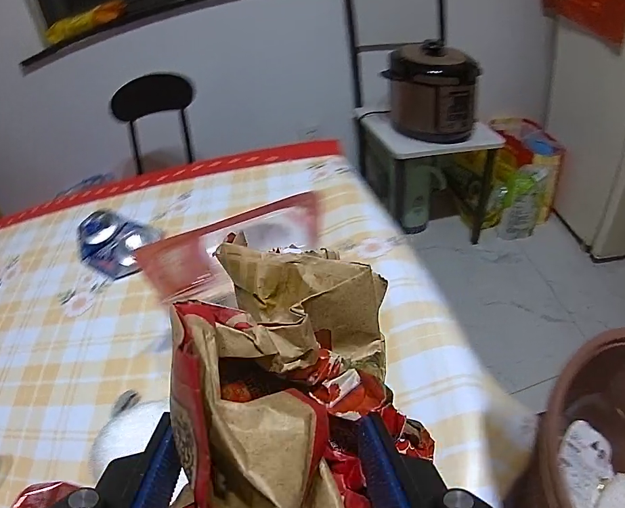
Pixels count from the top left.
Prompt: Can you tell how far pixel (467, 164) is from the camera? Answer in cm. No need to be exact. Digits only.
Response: 144

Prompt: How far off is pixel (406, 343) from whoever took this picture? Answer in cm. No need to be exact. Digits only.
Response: 29

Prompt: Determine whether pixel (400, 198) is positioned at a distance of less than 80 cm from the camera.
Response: no

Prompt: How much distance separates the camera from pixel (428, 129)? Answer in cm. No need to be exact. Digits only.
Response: 114

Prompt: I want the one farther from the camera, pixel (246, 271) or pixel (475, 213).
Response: pixel (475, 213)

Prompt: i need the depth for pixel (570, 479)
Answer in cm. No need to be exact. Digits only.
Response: 35

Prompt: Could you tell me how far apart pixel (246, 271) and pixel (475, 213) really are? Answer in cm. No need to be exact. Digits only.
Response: 145

